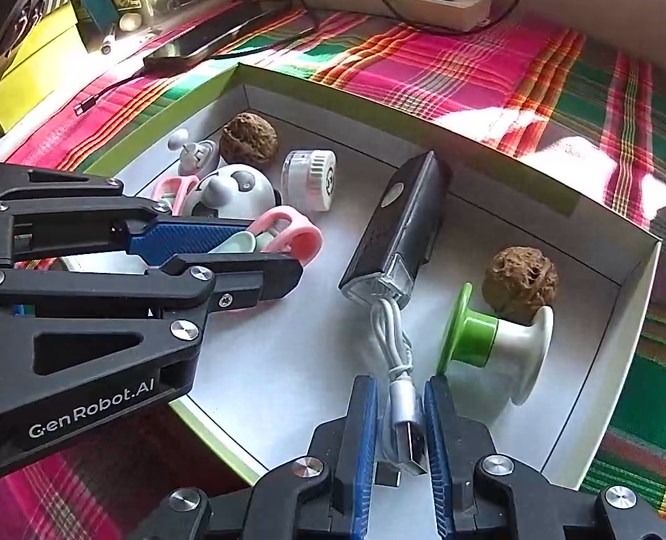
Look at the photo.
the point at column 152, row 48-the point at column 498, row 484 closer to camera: The point at column 498, row 484.
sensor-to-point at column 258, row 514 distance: 63 mm.
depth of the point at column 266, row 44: 313 mm.
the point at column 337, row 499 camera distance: 70 mm.
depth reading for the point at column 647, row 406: 114 mm.
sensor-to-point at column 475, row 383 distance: 130 mm.
